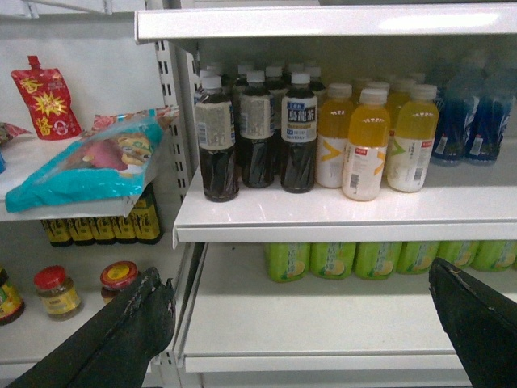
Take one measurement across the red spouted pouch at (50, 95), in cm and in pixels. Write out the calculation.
Real span ≈ 9.5 cm
Opposite edges: (27, 106), (68, 88)
Span in pixels = √((68 - 27)² + (106 - 88)²) = 45 px
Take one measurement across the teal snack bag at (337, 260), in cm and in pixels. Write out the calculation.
Real span ≈ 9.7 cm
Opposite edges: (310, 260), (353, 260)
Span in pixels = 353 - 310 = 43 px
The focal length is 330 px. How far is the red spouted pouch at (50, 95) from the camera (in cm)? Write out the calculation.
Depth = focal length × real span / span in pixels = 330 × 9.5 / 45 = 69.7 cm
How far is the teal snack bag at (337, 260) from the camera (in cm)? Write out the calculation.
Depth = focal length × real span / span in pixels = 330 × 9.7 / 43 = 74.4 cm
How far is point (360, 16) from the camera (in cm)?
37.4
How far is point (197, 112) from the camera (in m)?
0.52
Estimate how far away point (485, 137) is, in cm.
68.0
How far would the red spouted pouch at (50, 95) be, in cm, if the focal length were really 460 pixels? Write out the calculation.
Depth = focal length × real span / span in pixels = 460 × 9.5 / 45 = 97.1 cm
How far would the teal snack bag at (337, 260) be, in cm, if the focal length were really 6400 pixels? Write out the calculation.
Depth = focal length × real span / span in pixels = 6400 × 9.7 / 43 = 1443.7 cm
